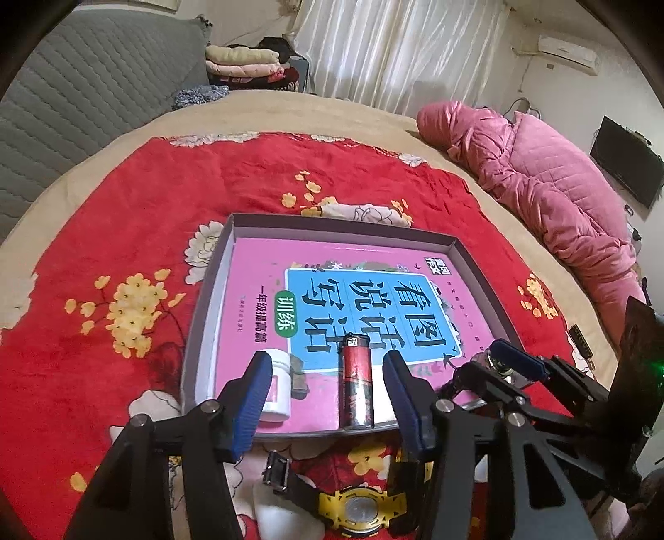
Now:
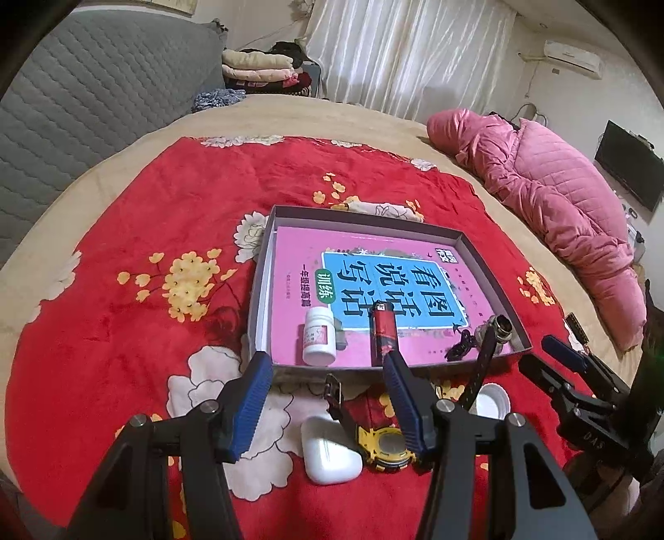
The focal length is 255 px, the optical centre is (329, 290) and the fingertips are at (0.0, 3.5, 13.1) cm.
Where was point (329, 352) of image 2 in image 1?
[279, 412]
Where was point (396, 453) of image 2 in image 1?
[364, 521]
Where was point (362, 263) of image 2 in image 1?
[334, 282]
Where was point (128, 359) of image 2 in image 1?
[72, 403]
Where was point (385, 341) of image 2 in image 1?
[355, 388]
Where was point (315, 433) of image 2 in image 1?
[268, 499]
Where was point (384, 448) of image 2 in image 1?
[351, 515]
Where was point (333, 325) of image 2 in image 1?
[287, 372]
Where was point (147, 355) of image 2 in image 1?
[88, 399]
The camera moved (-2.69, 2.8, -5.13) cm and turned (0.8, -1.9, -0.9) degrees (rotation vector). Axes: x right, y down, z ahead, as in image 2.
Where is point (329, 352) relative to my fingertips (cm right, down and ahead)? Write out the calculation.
Match in image 1: (279, 412)
Lens distortion: too large to triangulate
Depth by eye ≈ 19.2 cm
Right of the camera = (x − centre x) × depth / focal length = (329 − 329) × 19.2 / 255 = 0.0 cm
Down from the camera = (y − centre y) × depth / focal length = (352 − 290) × 19.2 / 255 = 4.7 cm
From the fingertips = (right, down, depth) − fingertips = (0.0, 4.7, 19.2) − (0.0, 3.5, 13.1) = (0.0, 1.2, 6.1) cm
Between the fingers? no
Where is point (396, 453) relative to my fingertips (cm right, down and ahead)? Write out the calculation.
Match in image 1: (364, 521)
Lens distortion: too large to triangulate
Depth by eye ≈ 16.4 cm
Right of the camera ≈ 5.2 cm
Down from the camera ≈ 12.6 cm
From the fingertips = (right, down, depth) − fingertips = (5.2, 12.6, 16.4) − (0.0, 3.5, 13.1) = (5.2, 9.1, 3.3) cm
Between the fingers? no
